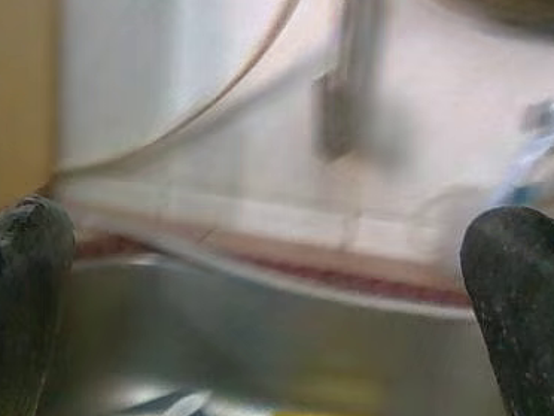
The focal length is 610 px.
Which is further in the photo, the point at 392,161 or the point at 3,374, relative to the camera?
the point at 392,161

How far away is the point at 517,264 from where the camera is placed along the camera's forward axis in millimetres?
90

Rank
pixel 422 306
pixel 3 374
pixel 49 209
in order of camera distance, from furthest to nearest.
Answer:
pixel 422 306 > pixel 49 209 > pixel 3 374

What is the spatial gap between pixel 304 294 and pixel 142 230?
165mm

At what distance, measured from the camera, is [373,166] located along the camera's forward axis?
566 millimetres

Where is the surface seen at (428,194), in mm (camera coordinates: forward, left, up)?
(565, -136, 13)

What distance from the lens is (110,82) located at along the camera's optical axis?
585 mm

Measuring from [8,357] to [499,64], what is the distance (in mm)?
528

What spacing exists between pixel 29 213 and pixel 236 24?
1.643 feet

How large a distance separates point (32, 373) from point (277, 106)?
1.650 ft

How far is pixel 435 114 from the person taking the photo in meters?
0.546

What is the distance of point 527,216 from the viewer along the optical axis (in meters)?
0.097

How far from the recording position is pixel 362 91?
1.808 ft

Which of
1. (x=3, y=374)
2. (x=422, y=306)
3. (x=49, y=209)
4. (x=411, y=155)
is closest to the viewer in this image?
(x=3, y=374)

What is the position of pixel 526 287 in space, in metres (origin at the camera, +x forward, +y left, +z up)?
(0.087, -0.034, -0.011)

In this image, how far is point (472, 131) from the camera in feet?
1.786

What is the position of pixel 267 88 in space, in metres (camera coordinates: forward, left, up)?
(0.563, 0.010, 0.112)

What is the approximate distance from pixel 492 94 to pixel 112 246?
355mm

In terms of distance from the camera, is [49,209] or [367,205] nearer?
[49,209]

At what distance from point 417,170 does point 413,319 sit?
14.2cm

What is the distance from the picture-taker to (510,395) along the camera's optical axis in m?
0.090

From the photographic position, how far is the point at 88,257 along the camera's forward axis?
504 millimetres

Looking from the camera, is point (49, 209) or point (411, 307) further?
point (411, 307)
